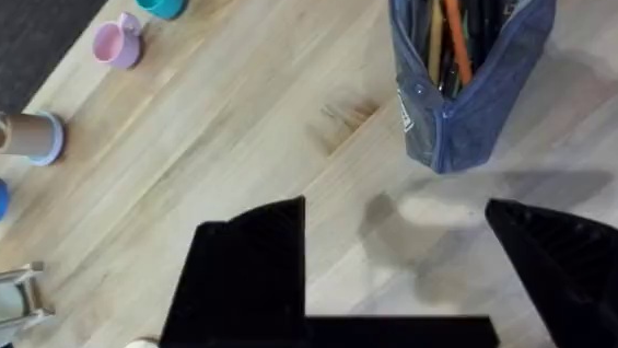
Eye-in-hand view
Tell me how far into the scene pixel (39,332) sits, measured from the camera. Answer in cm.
~57.3 cm

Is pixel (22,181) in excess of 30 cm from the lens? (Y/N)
Y

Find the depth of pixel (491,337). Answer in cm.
~10.2 cm

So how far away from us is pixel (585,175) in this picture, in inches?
~13.5 in

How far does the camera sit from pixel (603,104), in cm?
~34.3 cm

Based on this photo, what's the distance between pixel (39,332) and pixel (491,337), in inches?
~26.3 in

